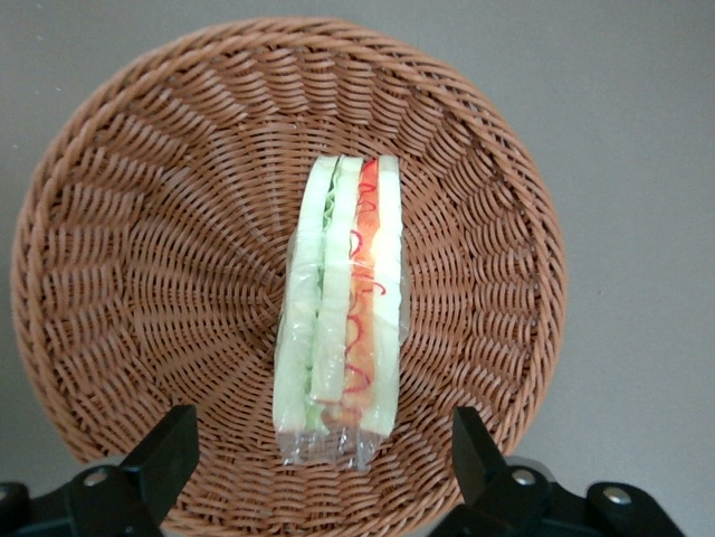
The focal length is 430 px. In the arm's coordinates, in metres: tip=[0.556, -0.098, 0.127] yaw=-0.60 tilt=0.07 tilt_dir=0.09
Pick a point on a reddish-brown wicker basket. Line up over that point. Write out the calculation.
Reddish-brown wicker basket: pixel (144, 258)
Where the gripper would land: (328, 413)
Error right in the image ≈ -0.112 m
Error up in the image ≈ 0.051 m
Image right, in the arm's axes = (cos(yaw), sin(yaw)) = (cos(-0.60), sin(-0.60)) = (0.825, -0.565)
Image up, in the arm's axes = (-sin(yaw), cos(yaw)) = (0.565, 0.825)
Move = error right · image right + error up · image up = -0.112 · (0.825, -0.565) + 0.051 · (0.565, 0.825) = (-0.064, 0.105) m
Target = tip + move = (0.556, -0.098) + (-0.064, 0.105) = (0.492, 0.007) m
Distance to move = √((-0.064)² + 0.105²) = 0.123 m
Lined up before moving (within 0.02 m)? 0.123 ≥ 0.02, so no
